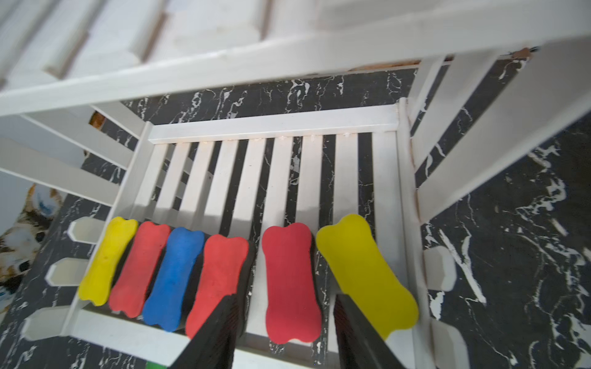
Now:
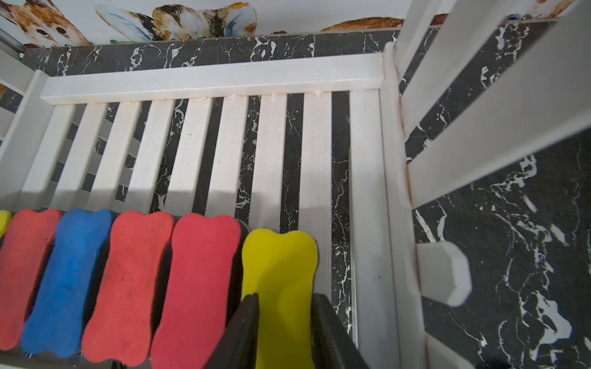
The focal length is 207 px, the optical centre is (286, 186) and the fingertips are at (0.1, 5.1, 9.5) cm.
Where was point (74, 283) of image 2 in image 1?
[177, 281]
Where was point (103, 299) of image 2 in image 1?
[200, 296]
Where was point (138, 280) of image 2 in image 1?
[224, 285]
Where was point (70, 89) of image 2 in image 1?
[167, 133]
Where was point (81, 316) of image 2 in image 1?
[180, 305]
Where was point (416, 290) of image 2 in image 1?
[423, 284]
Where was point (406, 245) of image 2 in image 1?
[415, 251]
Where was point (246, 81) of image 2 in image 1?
[293, 127]
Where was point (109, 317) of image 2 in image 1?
[204, 310]
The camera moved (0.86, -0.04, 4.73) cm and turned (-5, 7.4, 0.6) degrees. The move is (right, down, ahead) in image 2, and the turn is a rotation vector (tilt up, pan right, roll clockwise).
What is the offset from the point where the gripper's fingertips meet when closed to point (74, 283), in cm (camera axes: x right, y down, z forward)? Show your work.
Match in image 1: (177, 281)
Lens distortion: small
Without the rotation = (177, 281) rotated by (5, -7.4, -0.6) degrees = (146, 268)
Parallax in x = 146 - 74 = 72 px
Pixels from centre = 146 - 286 = -140 px
Depth = (focal length · move right - pixels from centre · move ahead) / parallax = (207 · 0.86 - (-140) · 4.73) / 72 = (178.02 - (-662.2)) / 72 = 840.22 / 72 = 11.7 cm
Right of the camera ≈ -12.0 cm
Down from the camera ≈ 5.1 cm
From the fingertips = (right, down, depth) - fingertips = (-12.0, 5.1, 11.7) - (0.1, 5.1, 9.5) = (-12.1, 0.0, 2.2) cm
Between the fingers? no
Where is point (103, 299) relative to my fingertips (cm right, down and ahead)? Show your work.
Match in image 1: (200, 296)
Lens distortion: small
Without the rotation = (200, 296) rotated by (5, -7.4, -0.6) degrees = (172, 281)
Parallax in x = 172 - 103 = 69 px
Pixels from centre = 172 - 286 = -114 px
Depth = (focal length · move right - pixels from centre · move ahead) / parallax = (207 · 0.86 - (-114) · 4.73) / 69 = (178.02 - (-539.22)) / 69 = 717.24 / 69 = 10.4 cm
Right of the camera ≈ -9.2 cm
Down from the camera ≈ 5.3 cm
From the fingertips = (right, down, depth) - fingertips = (-9.2, 5.3, 10.4) - (0.1, 5.1, 9.5) = (-9.3, 0.2, 0.9) cm
Between the fingers? no
